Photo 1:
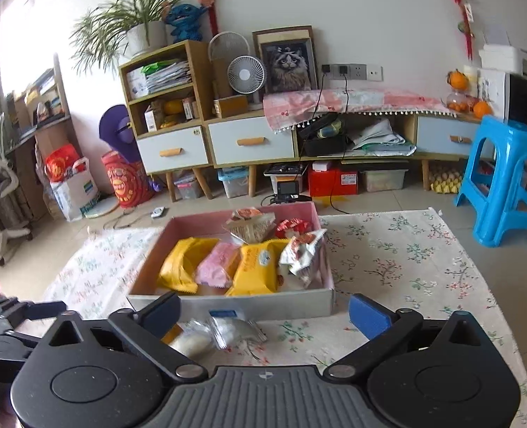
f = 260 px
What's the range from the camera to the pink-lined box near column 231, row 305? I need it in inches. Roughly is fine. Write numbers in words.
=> Eleven inches.
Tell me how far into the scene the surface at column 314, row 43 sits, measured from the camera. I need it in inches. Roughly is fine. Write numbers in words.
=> Forty-two inches.
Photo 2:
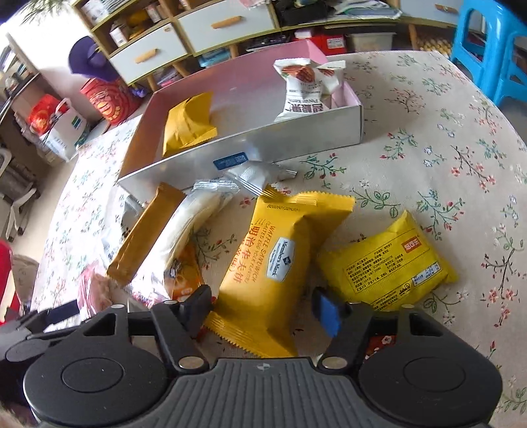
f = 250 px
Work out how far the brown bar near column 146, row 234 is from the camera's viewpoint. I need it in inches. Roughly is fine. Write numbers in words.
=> Eight inches.
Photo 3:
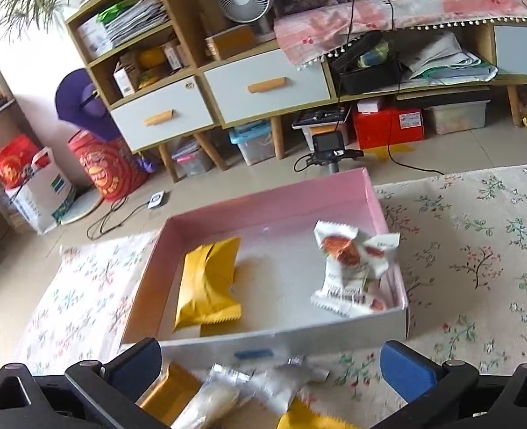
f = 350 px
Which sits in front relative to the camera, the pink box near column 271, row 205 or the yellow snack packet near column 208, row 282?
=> The yellow snack packet.
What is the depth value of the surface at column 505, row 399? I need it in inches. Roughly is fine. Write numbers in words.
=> Two inches.
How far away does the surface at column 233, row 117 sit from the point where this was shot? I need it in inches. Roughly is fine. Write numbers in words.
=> Forty-five inches.
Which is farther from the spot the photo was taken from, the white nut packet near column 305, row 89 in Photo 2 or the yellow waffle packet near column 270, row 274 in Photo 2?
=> The white nut packet.
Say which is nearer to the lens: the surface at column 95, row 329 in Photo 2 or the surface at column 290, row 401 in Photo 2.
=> The surface at column 290, row 401 in Photo 2.
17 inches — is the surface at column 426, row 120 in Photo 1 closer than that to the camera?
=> No.
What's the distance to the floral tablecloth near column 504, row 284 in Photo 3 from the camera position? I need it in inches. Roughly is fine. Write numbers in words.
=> Ten inches.
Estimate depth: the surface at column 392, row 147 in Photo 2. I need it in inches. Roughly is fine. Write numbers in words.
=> Eight inches.
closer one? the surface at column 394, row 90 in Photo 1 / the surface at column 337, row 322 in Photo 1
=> The surface at column 337, row 322 in Photo 1.
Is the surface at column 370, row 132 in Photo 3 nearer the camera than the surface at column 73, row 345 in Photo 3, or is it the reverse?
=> The surface at column 73, row 345 in Photo 3.
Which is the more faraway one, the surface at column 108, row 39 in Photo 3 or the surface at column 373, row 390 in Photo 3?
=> The surface at column 108, row 39 in Photo 3.
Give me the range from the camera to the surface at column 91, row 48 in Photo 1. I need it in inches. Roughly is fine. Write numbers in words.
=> Thirty-seven inches.
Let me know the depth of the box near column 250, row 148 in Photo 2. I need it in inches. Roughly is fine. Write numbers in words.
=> Eight inches.
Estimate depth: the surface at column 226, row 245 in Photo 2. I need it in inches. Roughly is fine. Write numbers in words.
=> Eight inches.
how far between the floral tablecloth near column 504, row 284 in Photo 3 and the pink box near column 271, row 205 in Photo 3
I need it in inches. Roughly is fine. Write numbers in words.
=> Eleven inches.
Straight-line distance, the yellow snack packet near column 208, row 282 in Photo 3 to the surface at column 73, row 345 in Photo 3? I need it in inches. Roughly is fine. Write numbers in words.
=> Nine inches.
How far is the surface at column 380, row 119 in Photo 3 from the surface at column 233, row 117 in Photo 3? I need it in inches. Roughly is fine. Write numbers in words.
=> Nineteen inches.
